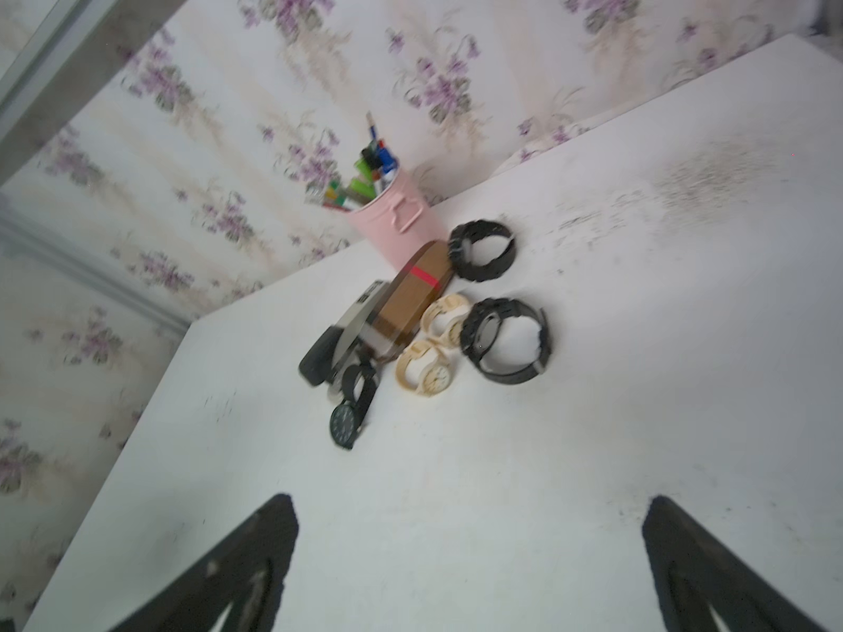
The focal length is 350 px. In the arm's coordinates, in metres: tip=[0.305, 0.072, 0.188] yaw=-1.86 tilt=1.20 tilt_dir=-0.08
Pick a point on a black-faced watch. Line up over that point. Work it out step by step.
Black-faced watch: pixel (347, 426)
Where the gripper would land: (605, 577)
Error right in the image ≈ -0.231 m
Error up in the image ≈ 0.128 m
Image right, in the arm's axes = (cos(yaw), sin(yaw)) = (cos(-1.86), sin(-1.86)) = (-0.285, -0.958)
Image up, in the arm's axes = (-sin(yaw), cos(yaw)) = (0.958, -0.285)
Move = error right × image right + error up × image up = -0.231 × (-0.285, -0.958) + 0.128 × (0.958, -0.285) = (0.188, 0.185) m
New position = tip + move = (0.305, 0.072) + (0.188, 0.185) = (0.493, 0.257) m
Length of the move = √(0.188² + 0.185²) = 0.264 m
Lined up before moving (within 0.02 m)? 0.264 ≥ 0.02, so no
